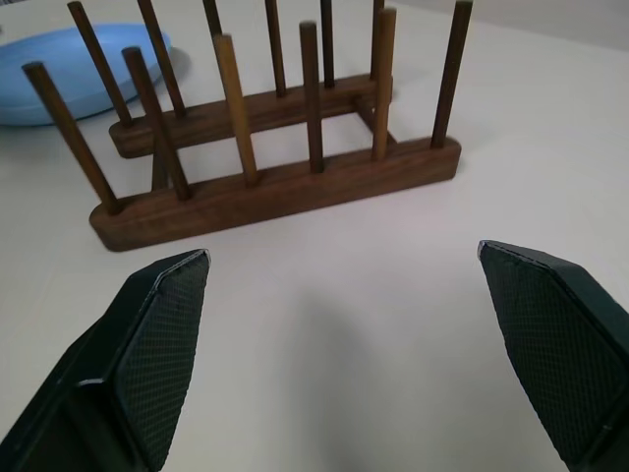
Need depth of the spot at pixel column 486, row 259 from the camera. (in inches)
3.9 in
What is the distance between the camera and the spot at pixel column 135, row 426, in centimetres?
6.0 cm
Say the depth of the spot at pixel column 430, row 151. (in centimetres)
22.6 cm
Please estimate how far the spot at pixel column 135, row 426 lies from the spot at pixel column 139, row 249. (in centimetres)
17.7 cm
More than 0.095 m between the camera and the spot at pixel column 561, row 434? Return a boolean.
false
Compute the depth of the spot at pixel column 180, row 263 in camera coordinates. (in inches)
3.3 in
